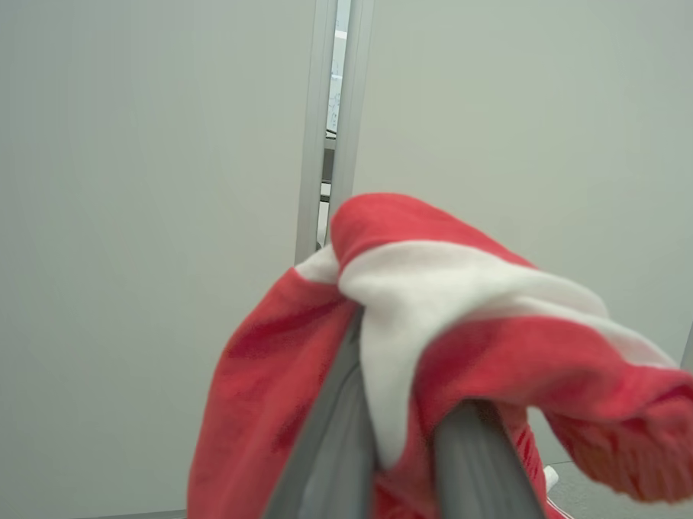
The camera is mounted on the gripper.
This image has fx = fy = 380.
Input: depth of the spot at [36, 486]
Output: 643 millimeters
Input: what depth is the spot at [626, 313] at
Output: 797 millimeters
Input: Estimate depth: the spot at [233, 275].
Output: 634 millimeters
Input: Of the spot at [463, 379] and the spot at [553, 99], which lies nearer to the camera?
Output: The spot at [463, 379]
Input: Kindly provide the distance between the spot at [626, 313] and the spot at [463, 379].
Output: 970 millimeters
Input: Give me the range from the camera to the spot at [527, 48].
Output: 630 millimeters
